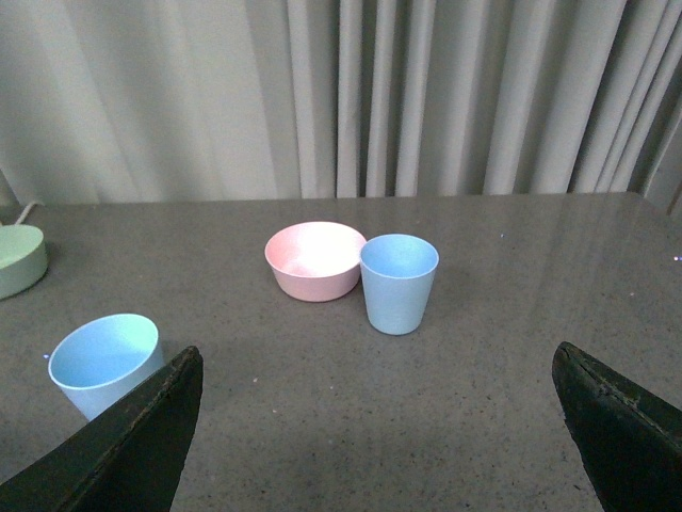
remaining fingertip advance to the cup at (x=399, y=264) (inches) ... 13
the cup at (x=399, y=264) L-R distance from jaws (inches; use signs: + is right) ... +2
